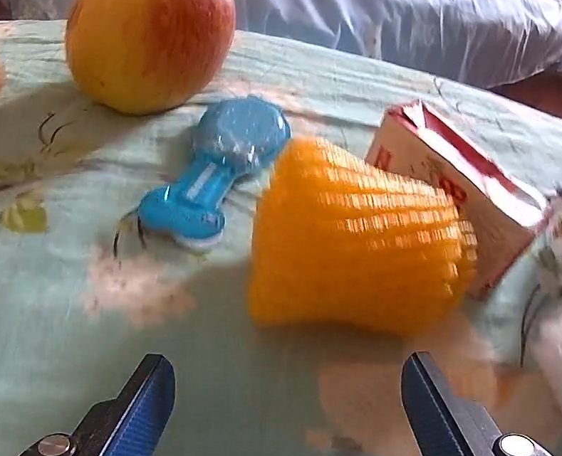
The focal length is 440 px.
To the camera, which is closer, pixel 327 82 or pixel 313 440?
pixel 313 440

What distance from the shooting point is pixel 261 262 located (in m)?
0.14

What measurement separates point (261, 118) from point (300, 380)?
131mm

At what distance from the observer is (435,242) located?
0.456 ft

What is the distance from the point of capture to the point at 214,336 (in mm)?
146

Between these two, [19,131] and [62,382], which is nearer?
[62,382]

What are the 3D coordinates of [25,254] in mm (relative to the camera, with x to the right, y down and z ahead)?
(-99, 9, 150)

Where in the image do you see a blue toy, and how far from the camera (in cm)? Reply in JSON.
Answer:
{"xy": [220, 172], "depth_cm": 19.4}

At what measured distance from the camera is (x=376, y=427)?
0.440ft

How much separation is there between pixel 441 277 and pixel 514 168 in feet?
0.60

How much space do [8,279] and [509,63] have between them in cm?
105.6

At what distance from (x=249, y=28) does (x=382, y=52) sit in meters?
0.20

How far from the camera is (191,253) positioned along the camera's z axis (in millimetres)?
168

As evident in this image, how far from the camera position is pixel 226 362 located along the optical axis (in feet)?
0.46

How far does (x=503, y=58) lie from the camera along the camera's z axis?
82.8 cm

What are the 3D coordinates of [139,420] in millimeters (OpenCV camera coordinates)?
(-32, 43, 90)

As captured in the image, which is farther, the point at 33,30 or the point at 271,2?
the point at 271,2

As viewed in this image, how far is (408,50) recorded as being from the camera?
53.3 cm
